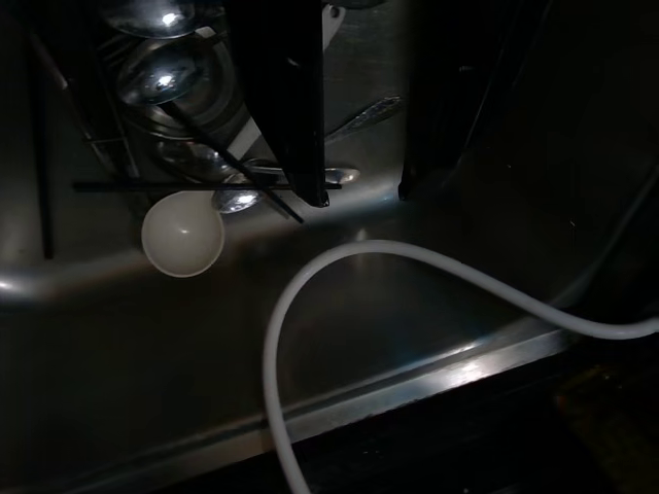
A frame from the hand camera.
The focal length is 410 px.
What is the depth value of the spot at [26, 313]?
About 35.5 cm.
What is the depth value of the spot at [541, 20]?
About 6.2 cm.
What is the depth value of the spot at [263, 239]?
About 40.2 cm.
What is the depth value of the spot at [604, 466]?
About 31.2 cm.
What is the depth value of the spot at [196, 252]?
About 37.2 cm.
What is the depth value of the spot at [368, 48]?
About 33.2 cm.
